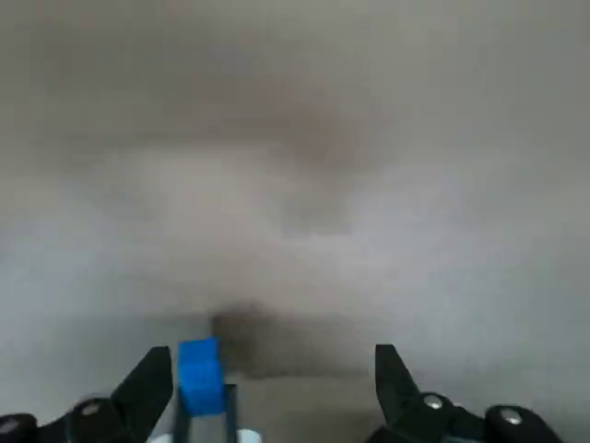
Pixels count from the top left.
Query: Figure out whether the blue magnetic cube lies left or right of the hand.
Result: left
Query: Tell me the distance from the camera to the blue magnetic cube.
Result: 15.5 centimeters
